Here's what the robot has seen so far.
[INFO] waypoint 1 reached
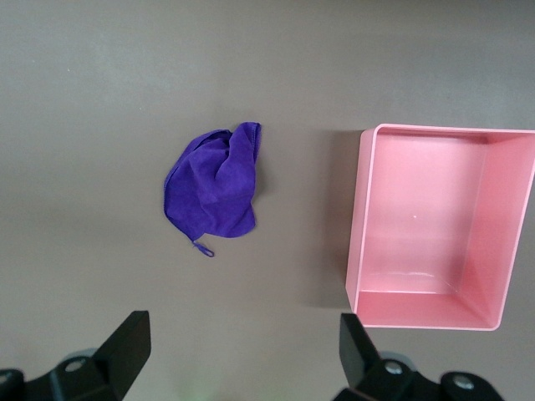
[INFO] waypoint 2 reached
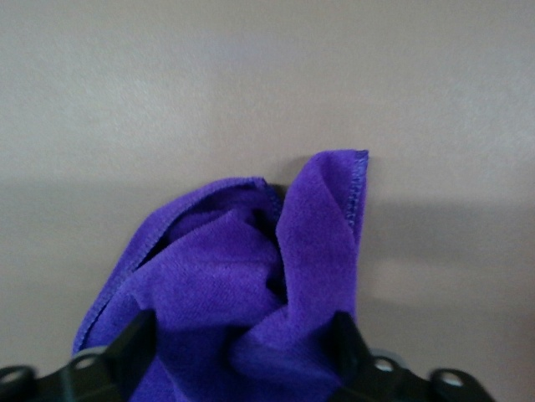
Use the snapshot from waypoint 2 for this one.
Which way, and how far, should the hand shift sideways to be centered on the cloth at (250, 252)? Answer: Something like 0.1 inches right.
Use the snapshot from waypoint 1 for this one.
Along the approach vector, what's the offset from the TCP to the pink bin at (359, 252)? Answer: Close to 13.0 inches.
